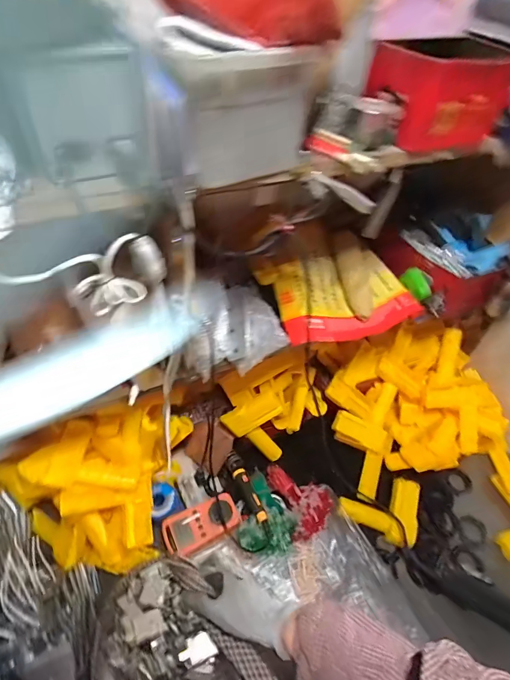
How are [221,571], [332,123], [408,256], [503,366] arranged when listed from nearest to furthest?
[332,123] → [221,571] → [408,256] → [503,366]

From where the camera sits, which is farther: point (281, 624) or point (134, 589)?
point (134, 589)

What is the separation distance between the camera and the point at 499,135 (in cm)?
47.2

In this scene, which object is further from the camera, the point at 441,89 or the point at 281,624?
the point at 281,624

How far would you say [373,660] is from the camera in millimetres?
380

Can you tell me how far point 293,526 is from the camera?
2.094 ft

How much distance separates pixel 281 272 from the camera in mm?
636

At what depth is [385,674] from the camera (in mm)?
368

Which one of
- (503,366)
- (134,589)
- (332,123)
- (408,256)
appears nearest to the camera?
(332,123)

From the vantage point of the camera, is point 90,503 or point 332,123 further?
point 90,503

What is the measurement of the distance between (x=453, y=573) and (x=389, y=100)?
0.710 m

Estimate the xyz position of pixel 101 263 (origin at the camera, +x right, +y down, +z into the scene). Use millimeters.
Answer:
(-142, -71, 349)

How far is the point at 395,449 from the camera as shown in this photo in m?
0.740

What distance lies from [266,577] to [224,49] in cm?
69.9

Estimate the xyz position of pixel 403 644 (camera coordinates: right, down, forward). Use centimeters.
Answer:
(15.1, 31.0, 38.6)

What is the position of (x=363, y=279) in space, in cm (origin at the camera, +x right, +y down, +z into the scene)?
(18.3, -10.2, 63.9)

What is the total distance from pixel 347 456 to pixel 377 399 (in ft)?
0.432

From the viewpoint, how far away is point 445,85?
1.228 feet

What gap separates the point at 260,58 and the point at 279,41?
0.028 metres

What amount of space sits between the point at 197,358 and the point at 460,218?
1.570ft

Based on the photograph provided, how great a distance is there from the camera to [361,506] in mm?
691

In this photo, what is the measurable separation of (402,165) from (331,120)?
0.094 m

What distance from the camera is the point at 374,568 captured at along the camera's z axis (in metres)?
0.634
